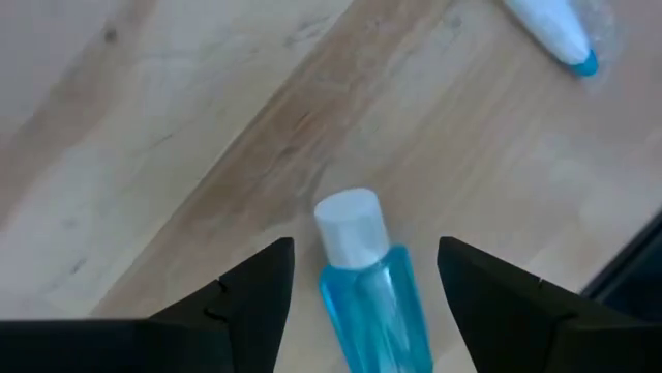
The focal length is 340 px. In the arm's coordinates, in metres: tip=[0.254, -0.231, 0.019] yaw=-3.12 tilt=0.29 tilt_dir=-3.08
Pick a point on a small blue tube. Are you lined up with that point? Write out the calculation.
Small blue tube: at (365, 280)
Spot straight below the gripper: (353, 234)
Gap right in the image ~ 0.005 m
Gap up in the image ~ -0.019 m
Image right, in the arm's axes = (cos(yaw), sin(yaw)) = (cos(-3.12), sin(-3.12)) = (-1.000, -0.022)
Image up, in the arm's axes = (-sin(yaw), cos(yaw)) = (0.022, -1.000)
Move = gap right * image right + gap up * image up = 0.005 * (-1.000, -0.022) + (-0.019) * (0.022, -1.000) = (-0.005, 0.019) m
Target = tip + move = (0.254, -0.231) + (-0.005, 0.019) = (0.249, -0.212) m
Length of the move = sqrt((-0.005)**2 + 0.019**2) = 0.01965 m
Lined up (within 0.02 m)? 0.01965 < 0.02, so yes
